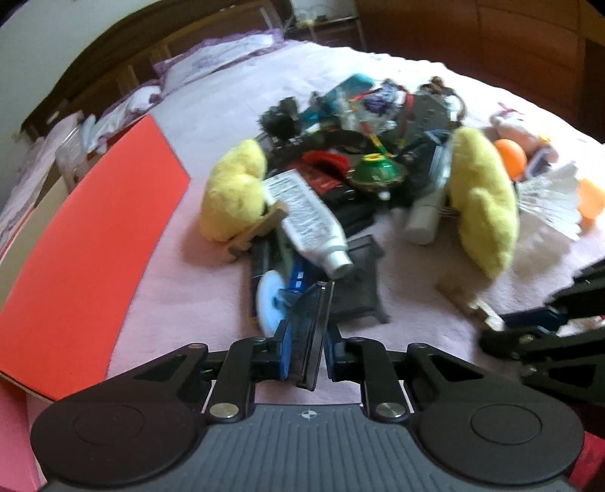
Input: Counting objects from the left edge of the photo, would the white tube located at [310, 216] be counted before the strip located at [469, 303]?
Output: yes
Input: In a photo editor, should I drag the strip located at [469, 303] left or right to bring it horizontally closer to the white tube located at [310, 216]?
Output: left
